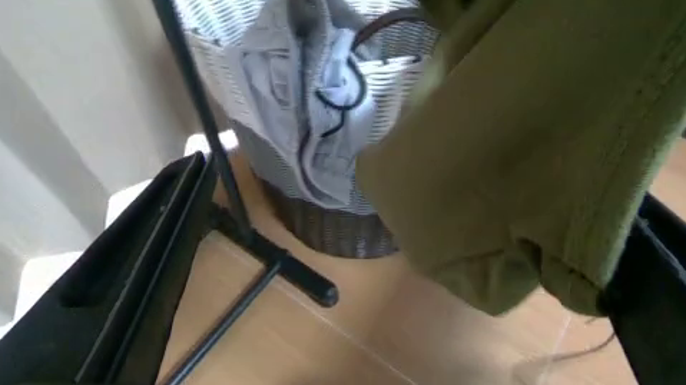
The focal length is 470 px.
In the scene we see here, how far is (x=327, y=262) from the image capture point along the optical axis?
859mm

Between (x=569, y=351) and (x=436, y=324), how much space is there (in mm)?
220

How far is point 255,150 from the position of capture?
27.55 inches

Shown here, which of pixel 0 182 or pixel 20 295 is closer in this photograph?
pixel 0 182

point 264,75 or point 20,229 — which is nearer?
point 264,75

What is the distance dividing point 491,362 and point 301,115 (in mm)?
535

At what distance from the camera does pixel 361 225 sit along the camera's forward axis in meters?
0.753

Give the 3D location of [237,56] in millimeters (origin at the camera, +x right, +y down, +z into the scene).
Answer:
(-117, -151, 516)

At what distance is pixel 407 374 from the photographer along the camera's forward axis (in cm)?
74.9

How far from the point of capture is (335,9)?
452 millimetres

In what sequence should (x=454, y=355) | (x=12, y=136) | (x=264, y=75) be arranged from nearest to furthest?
(x=264, y=75), (x=12, y=136), (x=454, y=355)

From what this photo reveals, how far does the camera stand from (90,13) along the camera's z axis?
661 millimetres

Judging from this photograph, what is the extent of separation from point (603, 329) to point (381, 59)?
23.53 inches

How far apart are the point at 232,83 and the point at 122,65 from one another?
0.283 metres

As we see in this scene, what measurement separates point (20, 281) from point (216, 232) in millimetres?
335

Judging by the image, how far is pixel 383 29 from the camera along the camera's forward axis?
1.679 feet

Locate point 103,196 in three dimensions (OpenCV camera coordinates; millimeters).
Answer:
(-446, 7, 880)

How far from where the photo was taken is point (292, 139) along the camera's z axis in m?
0.502

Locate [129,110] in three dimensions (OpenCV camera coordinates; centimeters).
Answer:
(-36.6, -14.2, 80.7)

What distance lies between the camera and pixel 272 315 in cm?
80.5

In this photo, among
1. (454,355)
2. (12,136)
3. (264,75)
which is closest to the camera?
(264,75)

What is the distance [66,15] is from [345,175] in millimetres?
456
